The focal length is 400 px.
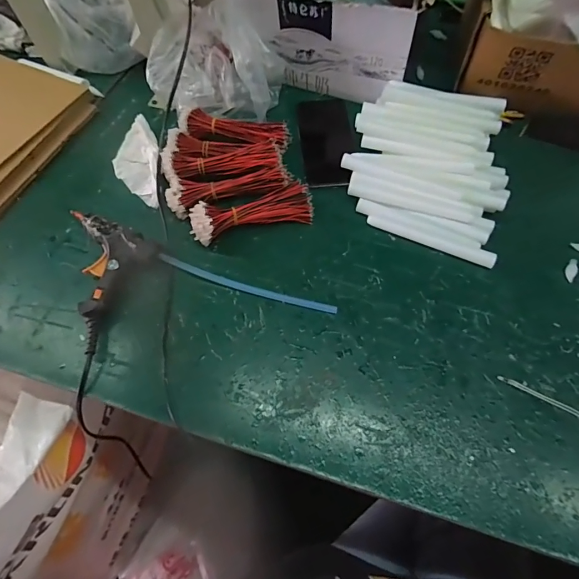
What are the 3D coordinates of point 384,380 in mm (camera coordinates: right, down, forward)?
(96, 90, 393)

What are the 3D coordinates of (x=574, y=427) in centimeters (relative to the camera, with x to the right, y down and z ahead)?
(26.6, 12.8, 35.7)

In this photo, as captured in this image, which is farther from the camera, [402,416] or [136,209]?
[136,209]

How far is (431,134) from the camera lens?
19.51 inches

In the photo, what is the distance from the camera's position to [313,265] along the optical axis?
456 millimetres

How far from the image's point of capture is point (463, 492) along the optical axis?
34.7 centimetres

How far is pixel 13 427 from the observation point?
1.380ft

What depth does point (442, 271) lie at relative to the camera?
44.6 cm

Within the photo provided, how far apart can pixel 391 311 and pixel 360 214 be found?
0.132 meters

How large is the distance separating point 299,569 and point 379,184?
1.696 feet

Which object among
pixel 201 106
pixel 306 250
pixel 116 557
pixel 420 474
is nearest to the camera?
pixel 420 474

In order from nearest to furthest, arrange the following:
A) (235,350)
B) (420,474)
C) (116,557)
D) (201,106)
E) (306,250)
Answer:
1. (420,474)
2. (235,350)
3. (306,250)
4. (201,106)
5. (116,557)

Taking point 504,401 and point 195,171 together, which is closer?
point 504,401

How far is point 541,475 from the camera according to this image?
0.348m

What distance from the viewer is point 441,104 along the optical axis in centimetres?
50.8

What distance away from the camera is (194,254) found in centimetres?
45.9

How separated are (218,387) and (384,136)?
36.2 cm

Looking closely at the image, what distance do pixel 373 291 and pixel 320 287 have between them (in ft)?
0.193

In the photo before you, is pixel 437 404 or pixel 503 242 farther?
pixel 503 242

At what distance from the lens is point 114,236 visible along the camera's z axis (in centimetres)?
45.2

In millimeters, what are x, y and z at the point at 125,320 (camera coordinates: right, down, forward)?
(-171, 32, 427)

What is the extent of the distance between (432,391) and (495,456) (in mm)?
77

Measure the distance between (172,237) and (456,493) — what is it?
389 mm
